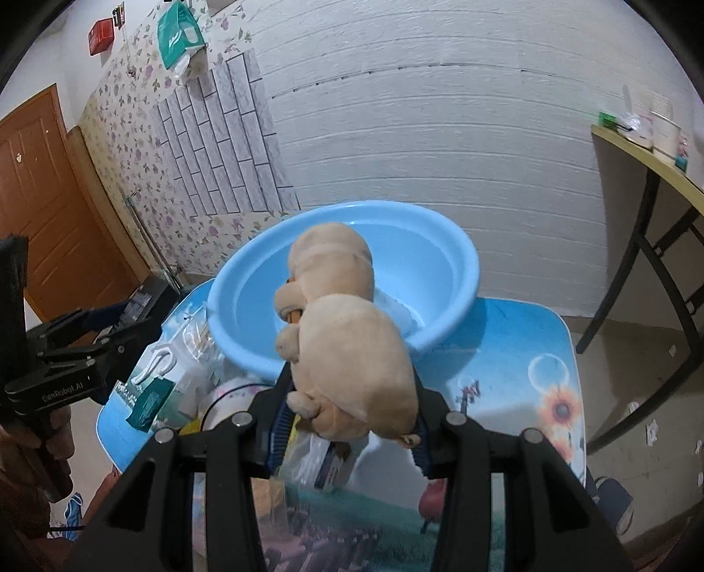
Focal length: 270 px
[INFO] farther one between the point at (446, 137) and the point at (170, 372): the point at (446, 137)
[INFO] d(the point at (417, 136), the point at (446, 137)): 2.9 inches
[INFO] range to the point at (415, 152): 24.4 inches
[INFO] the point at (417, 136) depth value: 23.1 inches
